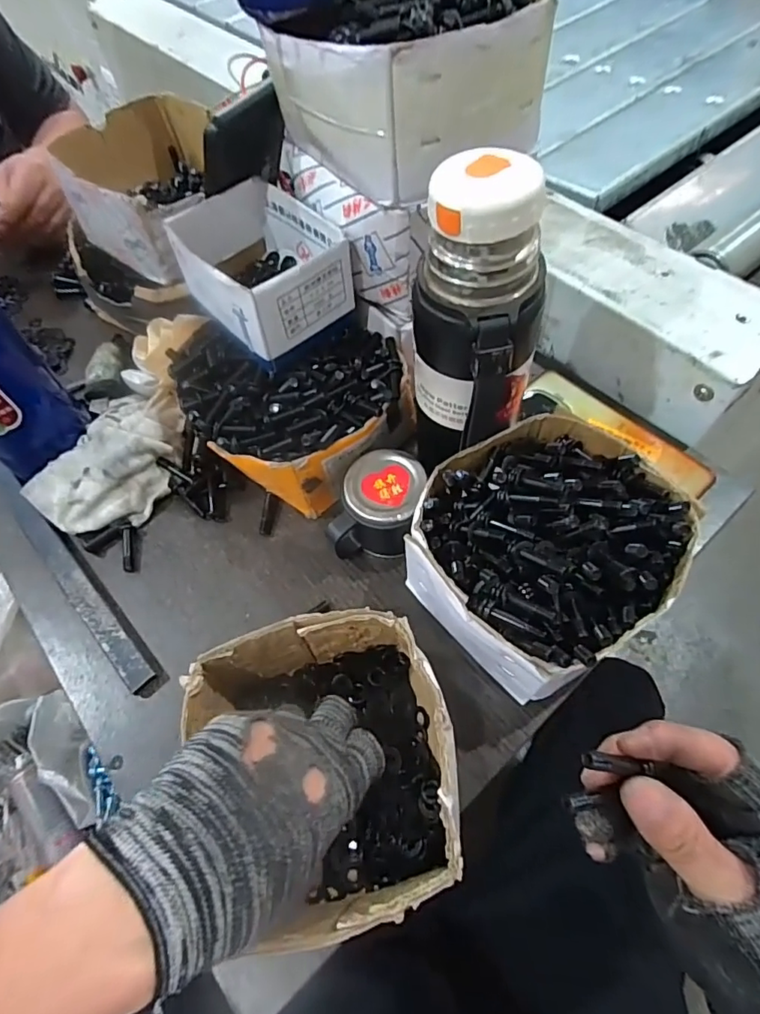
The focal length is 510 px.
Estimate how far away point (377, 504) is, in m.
0.36
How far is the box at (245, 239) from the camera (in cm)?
38.6
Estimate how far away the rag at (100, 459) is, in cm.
43.5
